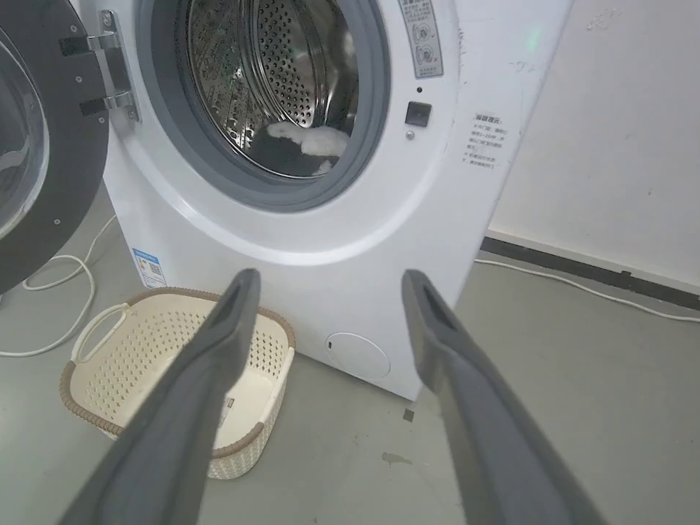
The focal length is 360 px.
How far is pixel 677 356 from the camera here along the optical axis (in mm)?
770

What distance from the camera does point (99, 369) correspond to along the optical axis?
0.51 metres

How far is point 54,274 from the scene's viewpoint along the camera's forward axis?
0.79m

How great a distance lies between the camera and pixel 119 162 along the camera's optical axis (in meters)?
0.54

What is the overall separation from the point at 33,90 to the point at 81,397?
1.290ft

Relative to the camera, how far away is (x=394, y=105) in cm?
36.2

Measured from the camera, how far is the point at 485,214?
37.0cm

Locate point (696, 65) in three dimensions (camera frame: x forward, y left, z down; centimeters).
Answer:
(63.6, -61.1, -34.7)

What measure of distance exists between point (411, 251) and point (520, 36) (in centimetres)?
22.7

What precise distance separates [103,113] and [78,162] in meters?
0.08

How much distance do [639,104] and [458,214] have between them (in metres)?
0.60

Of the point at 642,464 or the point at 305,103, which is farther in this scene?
the point at 305,103

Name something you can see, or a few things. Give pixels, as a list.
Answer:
- cable (52, 343)

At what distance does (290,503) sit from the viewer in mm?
501

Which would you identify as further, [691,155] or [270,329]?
[691,155]

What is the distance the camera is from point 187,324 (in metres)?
0.62

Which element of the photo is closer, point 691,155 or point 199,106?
point 199,106

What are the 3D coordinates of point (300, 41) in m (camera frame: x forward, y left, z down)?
(0.708, 0.101, -0.447)
